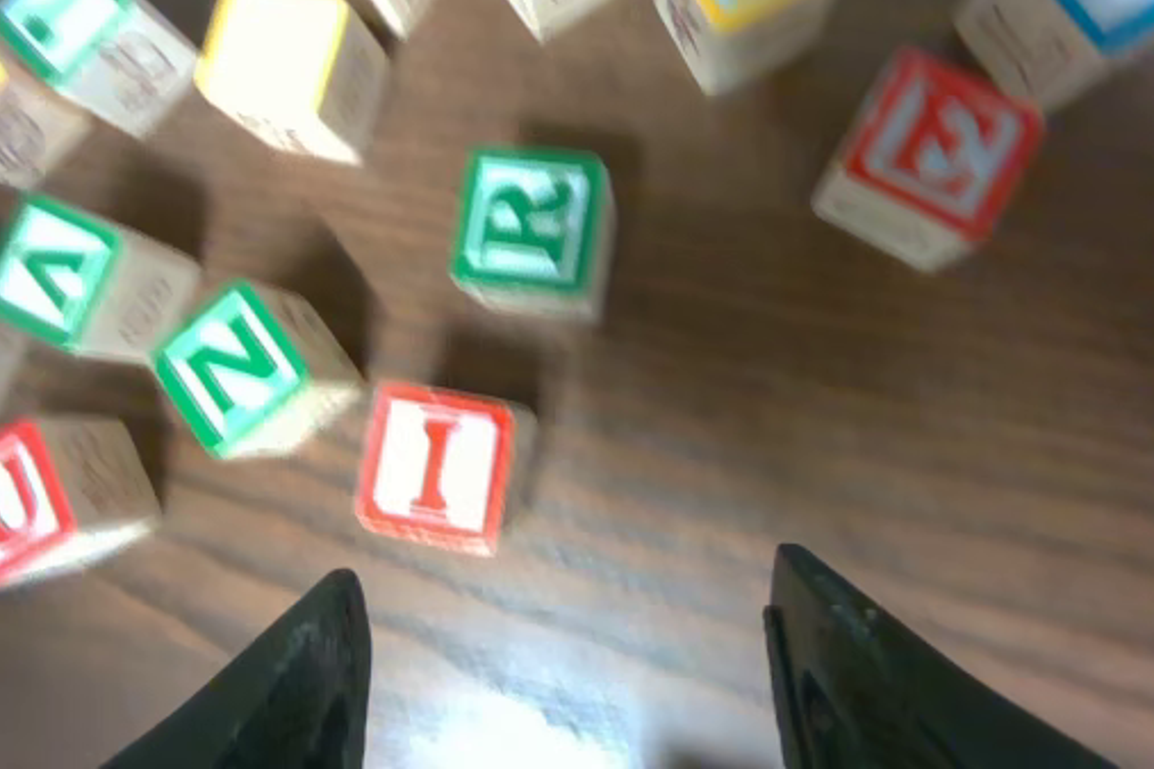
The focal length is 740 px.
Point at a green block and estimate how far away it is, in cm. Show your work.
Location: (58, 253)
Endpoints: (20, 329), (80, 209)
Size in the image = sqrt((80 - 20)**2 + (329 - 209)**2) = 134 px
Actual size ~ 3.1 cm
Distance from the camera = focal length * actual size / size in the image = 740 * 3.1 / 134 = 17.1 cm
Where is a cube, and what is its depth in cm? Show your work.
Location: (299, 89)
Endpoints: (208, 40), (383, 91)
Size in the image = sqrt((383 - 208)**2 + (91 - 40)**2) = 182 px
Actual size ~ 4.2 cm
Distance from the camera = focal length * actual size / size in the image = 740 * 4.2 / 182 = 17.1 cm
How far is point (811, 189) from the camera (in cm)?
17.7
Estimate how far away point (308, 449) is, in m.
0.189
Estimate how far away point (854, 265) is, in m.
0.174
